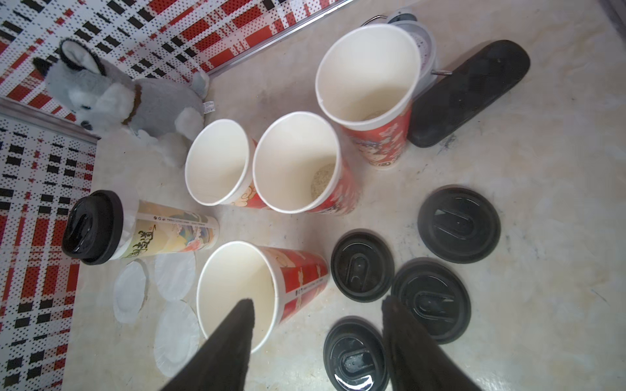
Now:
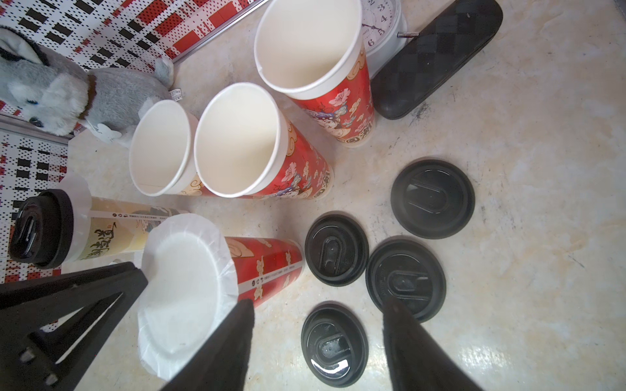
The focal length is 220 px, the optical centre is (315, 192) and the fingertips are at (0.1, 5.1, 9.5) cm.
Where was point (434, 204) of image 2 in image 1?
[462, 230]
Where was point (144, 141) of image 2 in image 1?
[201, 154]
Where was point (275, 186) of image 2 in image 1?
[324, 205]
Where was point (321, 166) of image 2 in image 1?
[356, 187]
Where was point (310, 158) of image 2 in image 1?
[351, 180]
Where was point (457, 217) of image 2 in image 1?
[484, 244]
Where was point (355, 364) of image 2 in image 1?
[378, 380]
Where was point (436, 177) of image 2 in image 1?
[463, 205]
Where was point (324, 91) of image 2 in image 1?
[379, 125]
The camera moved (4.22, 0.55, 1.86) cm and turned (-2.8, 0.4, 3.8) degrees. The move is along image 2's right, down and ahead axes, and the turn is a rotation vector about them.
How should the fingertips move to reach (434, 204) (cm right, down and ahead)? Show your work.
Same point in image 1: (462, 230)
Lens distortion: small
With the camera's turn undone = (462, 230) rotated by (2.8, -0.4, -3.8) degrees = (461, 209)
Disparity in x = 461 - 434 = 27 px
Pixels from centre = 461 - 315 = 146 px
Depth = (focal length * move right - pixels from centre * move ahead) / disparity = (220 * 4.22 - 146 * 1.86) / 27 = (928.4 - 271.56) / 27 = 656.84 / 27 = 24.3 cm
Right of the camera ~ 13.3 cm
Down from the camera ~ 1.2 cm
From the fingertips = (right, down, depth) - fingertips = (13.3, 1.2, 24.3) - (0.1, 5.1, 9.5) = (13.2, -3.9, 14.8) cm
Between the fingers? no
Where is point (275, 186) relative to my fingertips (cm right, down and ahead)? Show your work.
Same point in image 1: (324, 205)
Lens distortion: small
With the camera's turn undone = (324, 205) rotated by (2.8, -0.4, -3.8) degrees = (323, 194)
Disparity in x = 323 - 275 = 48 px
Pixels from centre = 323 - 315 = 8 px
Depth = (focal length * move right - pixels from centre * move ahead) / disparity = (220 * 4.22 - 8 * 1.86) / 48 = (928.4 - 14.88) / 48 = 913.52 / 48 = 19.0 cm
Right of the camera = (x - centre x) * depth / focal length = (275 - 315) * 19.0 / 220 = -3.5 cm
Down from the camera = (y - centre y) * depth / focal length = (186 - 192) * 19.0 / 220 = -0.5 cm
From the fingertips = (right, down, depth) - fingertips = (-3.5, -0.5, 19.0) - (0.1, 5.1, 9.5) = (-3.6, -5.6, 9.5) cm
Between the fingers? no
